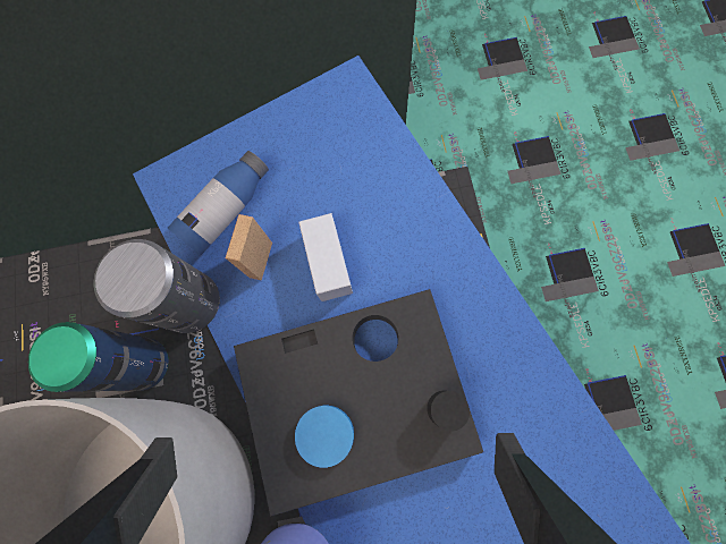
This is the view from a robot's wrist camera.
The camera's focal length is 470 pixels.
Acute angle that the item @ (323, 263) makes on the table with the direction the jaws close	76 deg
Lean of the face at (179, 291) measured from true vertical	0 deg
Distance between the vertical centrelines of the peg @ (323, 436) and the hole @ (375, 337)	3.9 in
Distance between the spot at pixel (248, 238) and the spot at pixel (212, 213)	2.8 in
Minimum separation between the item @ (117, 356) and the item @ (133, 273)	0.7 in
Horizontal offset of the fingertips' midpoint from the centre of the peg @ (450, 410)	2.9 in
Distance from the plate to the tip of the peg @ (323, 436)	0.5 in
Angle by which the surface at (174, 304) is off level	90 deg
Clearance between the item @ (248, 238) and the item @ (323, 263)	1.4 in
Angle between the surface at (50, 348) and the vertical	90 deg
